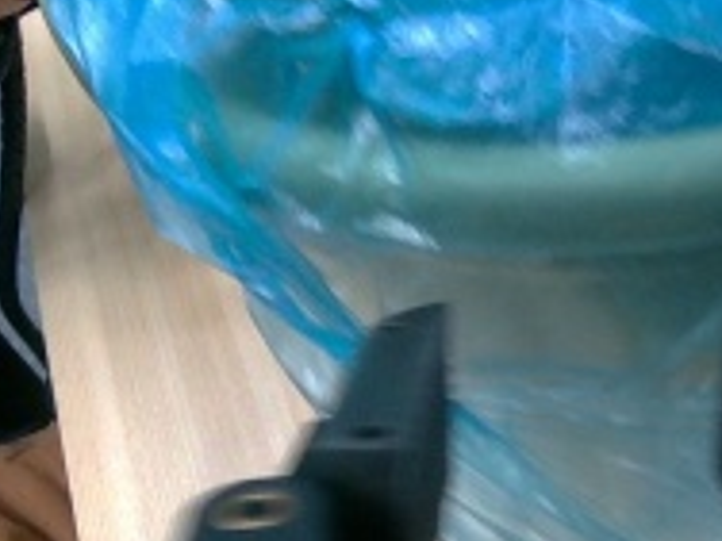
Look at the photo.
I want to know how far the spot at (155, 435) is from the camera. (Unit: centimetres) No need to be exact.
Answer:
34 centimetres
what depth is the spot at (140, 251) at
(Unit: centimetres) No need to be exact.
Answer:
41 centimetres
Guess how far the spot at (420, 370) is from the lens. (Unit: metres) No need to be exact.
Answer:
0.09 metres
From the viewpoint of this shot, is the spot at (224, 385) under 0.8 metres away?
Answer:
yes
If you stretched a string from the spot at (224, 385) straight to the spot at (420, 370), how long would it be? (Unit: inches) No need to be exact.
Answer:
10 inches
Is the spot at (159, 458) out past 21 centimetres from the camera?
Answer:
yes
